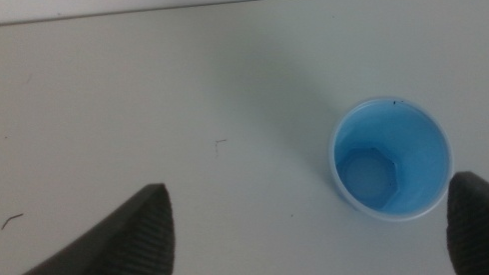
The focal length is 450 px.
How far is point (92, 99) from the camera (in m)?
0.35
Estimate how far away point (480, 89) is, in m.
0.37
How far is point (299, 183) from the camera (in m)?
0.33
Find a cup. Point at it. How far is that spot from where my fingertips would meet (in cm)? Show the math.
Where the fingertips would meet: at (318, 206), depth ~ 11.9 cm
Cup: at (389, 153), depth ~ 33.1 cm
Ahead = object depth - fingertip depth = 33.1 - 11.9 = 21.2 cm
Right of the fingertips ~ 5.9 cm
Down from the fingertips ~ 1.3 cm
Total distance = sqrt(ahead**2 + right**2 + down**2) = sqrt(21.2**2 + 5.9**2 + 1.3**2) = 22.0 cm
